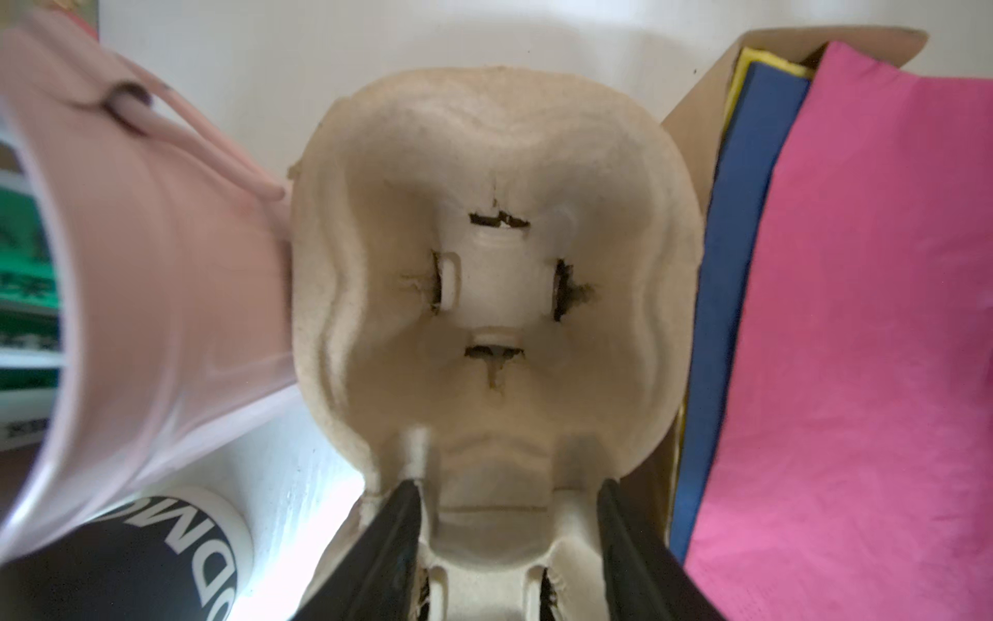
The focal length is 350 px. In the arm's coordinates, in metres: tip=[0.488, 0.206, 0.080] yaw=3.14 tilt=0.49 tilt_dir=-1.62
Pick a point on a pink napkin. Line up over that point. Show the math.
Pink napkin: pixel (846, 518)
Spot straight below the gripper: (498, 427)
Offset right in the picture ~ 0.106 m
Offset up in the picture ~ -0.009 m
Picture right, in the arm's axes = (cos(yaw), sin(yaw)) = (cos(3.14), sin(3.14)) = (-1.000, 0.002)
Picture up, in the arm's axes = (-sin(yaw), cos(yaw)) = (-0.002, -1.000)
Move = offset right * picture right + offset up * picture up = 0.106 * (-1.000, 0.002) + (-0.009) * (-0.002, -1.000) = (-0.106, 0.009) m
New position = tip + move = (0.488, 0.206) + (-0.106, 0.009) = (0.382, 0.215) m
Distance to move = sqrt((-0.106)**2 + 0.009**2) = 0.106 m
Lined up already (within 0.02 m)? 0.106 >= 0.02, so no
